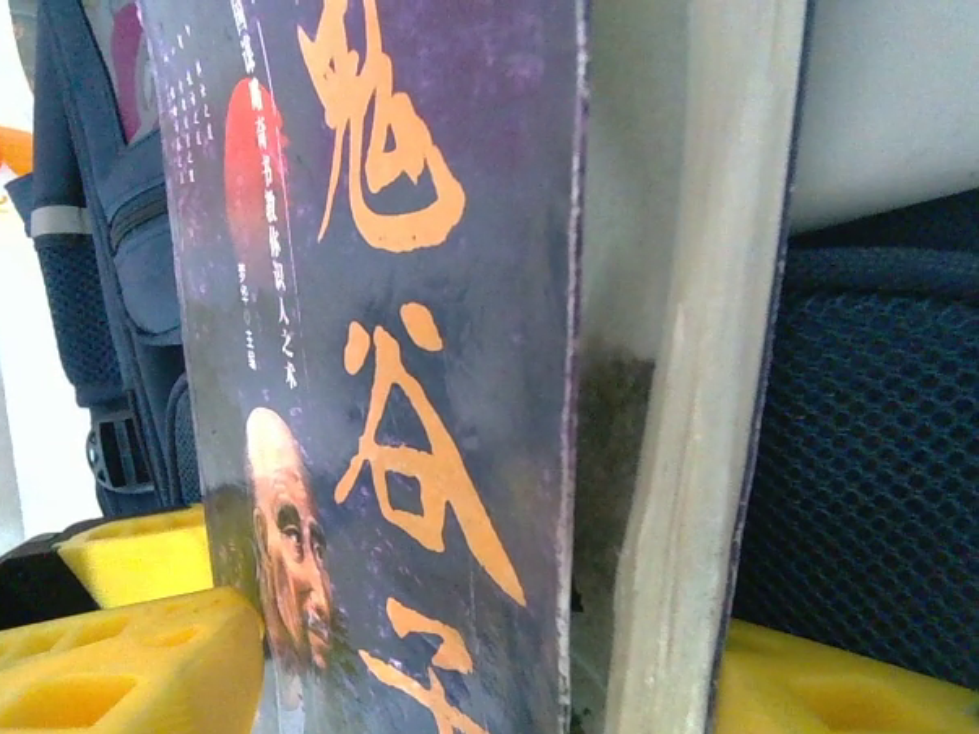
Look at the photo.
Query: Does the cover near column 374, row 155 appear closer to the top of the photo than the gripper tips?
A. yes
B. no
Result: A
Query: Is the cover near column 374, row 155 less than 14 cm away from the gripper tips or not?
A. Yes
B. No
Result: A
